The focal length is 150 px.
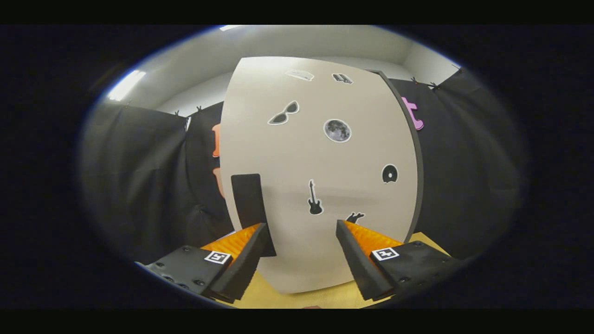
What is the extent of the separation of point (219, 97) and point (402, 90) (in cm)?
168.6

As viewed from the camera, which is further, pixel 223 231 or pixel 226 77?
pixel 226 77

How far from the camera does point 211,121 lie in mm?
913

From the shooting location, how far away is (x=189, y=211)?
2.903ft

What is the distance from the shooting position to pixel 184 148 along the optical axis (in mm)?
928

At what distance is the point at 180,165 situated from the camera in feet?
2.959

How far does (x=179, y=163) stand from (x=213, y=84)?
120.6cm

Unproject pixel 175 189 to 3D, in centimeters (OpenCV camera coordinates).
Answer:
(-96.3, 14.9, 87.3)

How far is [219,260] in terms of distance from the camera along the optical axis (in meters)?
0.070

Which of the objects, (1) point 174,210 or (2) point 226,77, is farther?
(2) point 226,77

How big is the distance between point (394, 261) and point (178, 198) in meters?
1.298

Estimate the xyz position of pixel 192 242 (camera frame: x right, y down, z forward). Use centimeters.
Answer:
(-86.4, 63.5, 85.7)

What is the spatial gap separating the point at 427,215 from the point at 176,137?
1.879 meters

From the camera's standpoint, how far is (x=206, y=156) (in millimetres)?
910

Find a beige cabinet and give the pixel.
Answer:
(320, 185)

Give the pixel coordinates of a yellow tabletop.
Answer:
[297,299]

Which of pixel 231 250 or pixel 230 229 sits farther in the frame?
pixel 230 229

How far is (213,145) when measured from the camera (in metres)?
0.899

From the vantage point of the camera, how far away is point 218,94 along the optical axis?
1.285 meters
